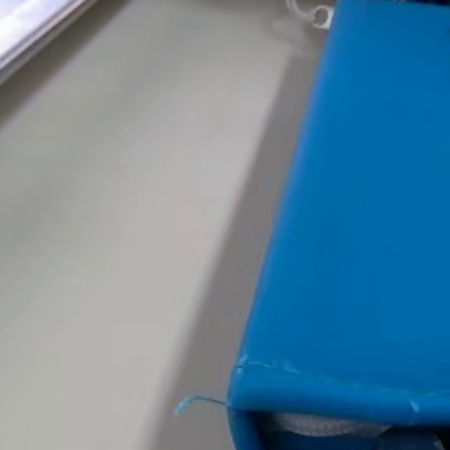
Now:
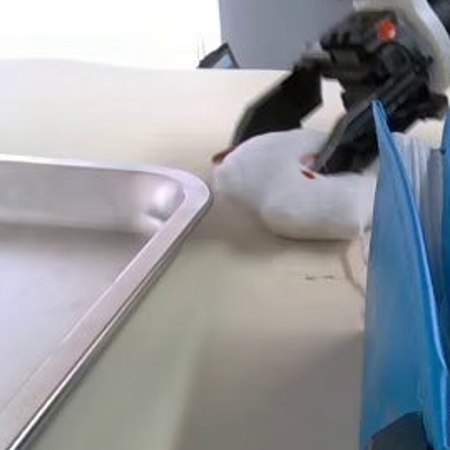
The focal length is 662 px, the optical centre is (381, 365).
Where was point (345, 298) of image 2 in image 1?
hidden
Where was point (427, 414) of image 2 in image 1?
on the gripper
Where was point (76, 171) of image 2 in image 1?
out of view
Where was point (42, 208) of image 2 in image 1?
out of view
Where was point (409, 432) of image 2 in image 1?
on the gripper
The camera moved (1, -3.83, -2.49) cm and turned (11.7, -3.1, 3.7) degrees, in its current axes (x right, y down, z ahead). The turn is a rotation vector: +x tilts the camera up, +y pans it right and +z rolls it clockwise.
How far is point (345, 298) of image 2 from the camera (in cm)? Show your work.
In image 1: hidden, so can't triangulate
Depth by eye: about 27.9 cm
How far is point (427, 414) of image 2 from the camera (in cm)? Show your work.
In image 1: it moves with the camera, so can't triangulate
Depth by eye: about 8.1 cm
